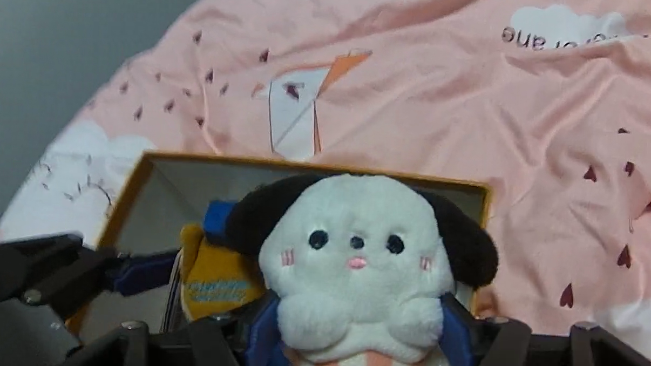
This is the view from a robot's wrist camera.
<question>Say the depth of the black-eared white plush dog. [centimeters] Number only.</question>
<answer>12</answer>
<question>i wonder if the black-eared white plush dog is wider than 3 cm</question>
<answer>yes</answer>
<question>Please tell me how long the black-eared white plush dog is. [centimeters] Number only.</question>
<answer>8</answer>
